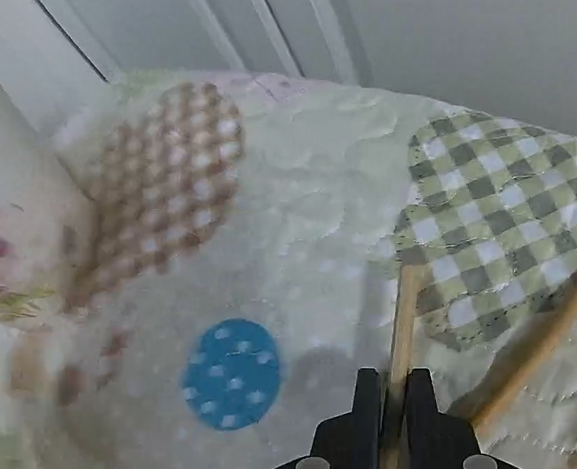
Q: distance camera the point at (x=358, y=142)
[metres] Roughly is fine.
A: 0.17 metres.
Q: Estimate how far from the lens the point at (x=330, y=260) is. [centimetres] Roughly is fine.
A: 15 centimetres.
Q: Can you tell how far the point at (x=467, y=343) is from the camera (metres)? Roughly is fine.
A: 0.12 metres.
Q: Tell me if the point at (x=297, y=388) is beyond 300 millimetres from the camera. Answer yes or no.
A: No.
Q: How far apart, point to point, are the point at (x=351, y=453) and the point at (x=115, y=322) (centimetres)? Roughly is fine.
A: 14 centimetres.
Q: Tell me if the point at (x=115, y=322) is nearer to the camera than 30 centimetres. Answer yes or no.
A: Yes.
